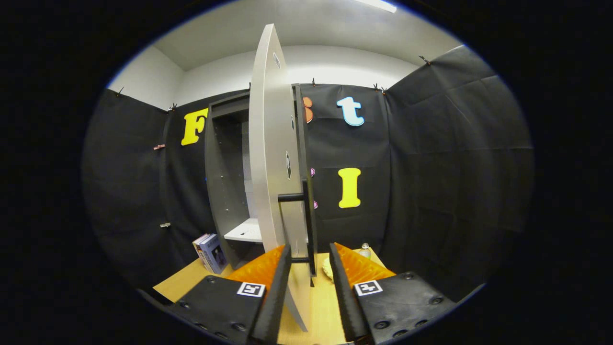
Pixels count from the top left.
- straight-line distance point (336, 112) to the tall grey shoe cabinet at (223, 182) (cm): 94.6
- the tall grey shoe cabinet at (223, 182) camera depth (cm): 59.2
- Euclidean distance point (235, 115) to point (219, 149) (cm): 18.4
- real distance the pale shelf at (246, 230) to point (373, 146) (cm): 107.4
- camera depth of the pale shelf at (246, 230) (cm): 60.1
